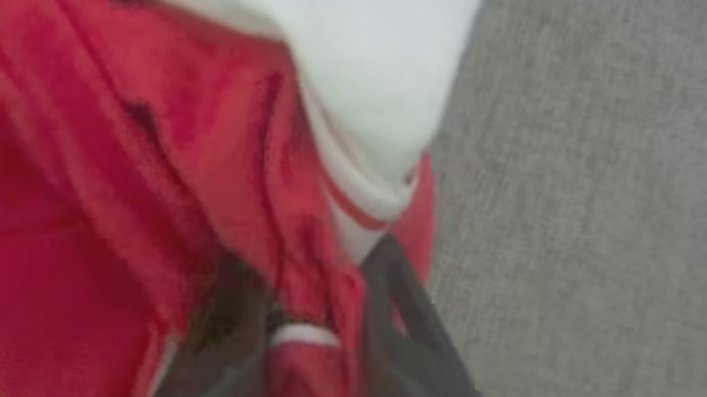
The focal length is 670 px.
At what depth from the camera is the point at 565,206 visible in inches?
4.66

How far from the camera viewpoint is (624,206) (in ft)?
0.399

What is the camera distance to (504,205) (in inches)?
4.56

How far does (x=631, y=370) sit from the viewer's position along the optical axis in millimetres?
118

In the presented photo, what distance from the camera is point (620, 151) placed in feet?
0.403

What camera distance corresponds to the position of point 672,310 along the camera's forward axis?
122 mm

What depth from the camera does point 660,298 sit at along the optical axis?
122 millimetres

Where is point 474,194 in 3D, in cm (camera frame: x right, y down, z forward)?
(2.1, -0.1, 11.5)

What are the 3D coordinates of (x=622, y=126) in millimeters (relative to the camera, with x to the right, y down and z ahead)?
(49, -13, 124)

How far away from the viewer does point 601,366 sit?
0.116 meters

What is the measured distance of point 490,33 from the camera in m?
0.120
